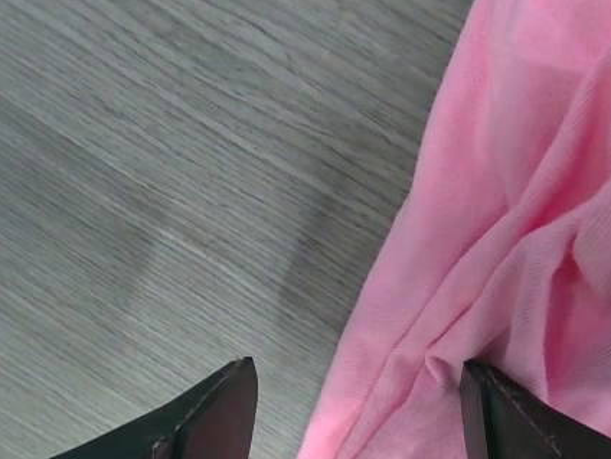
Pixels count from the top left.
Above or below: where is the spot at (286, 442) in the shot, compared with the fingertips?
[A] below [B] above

A

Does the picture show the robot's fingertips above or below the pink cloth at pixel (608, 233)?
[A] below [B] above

A

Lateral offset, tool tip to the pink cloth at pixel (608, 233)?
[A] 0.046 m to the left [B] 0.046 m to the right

B

